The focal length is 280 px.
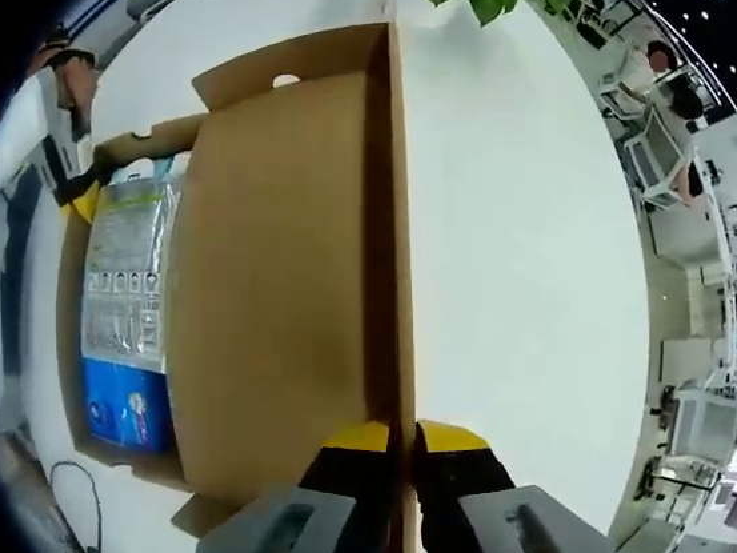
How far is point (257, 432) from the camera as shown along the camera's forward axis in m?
0.128

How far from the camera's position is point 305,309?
134mm

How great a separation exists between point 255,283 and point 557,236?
36.1 centimetres

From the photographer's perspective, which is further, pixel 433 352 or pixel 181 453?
pixel 433 352

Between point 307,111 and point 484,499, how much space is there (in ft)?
0.670

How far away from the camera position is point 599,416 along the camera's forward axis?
10.88 inches

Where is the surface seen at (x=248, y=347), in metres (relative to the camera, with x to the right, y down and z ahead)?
(-0.064, 0.036, 0.135)

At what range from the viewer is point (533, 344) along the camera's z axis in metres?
0.277

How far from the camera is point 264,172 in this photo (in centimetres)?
14.9

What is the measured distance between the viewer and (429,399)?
247mm

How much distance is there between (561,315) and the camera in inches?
11.49

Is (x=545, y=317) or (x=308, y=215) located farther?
(x=545, y=317)

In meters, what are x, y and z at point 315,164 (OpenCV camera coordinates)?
(-0.030, -0.062, 0.146)

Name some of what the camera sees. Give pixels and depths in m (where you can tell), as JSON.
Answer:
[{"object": "pouch", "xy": [125, 271]}, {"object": "raised lid", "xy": [283, 277], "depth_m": 0.138}]

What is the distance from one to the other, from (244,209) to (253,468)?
0.488 feet

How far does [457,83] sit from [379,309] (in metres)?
0.397

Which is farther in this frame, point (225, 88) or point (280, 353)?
point (225, 88)

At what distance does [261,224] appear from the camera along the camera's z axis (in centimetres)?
14.4
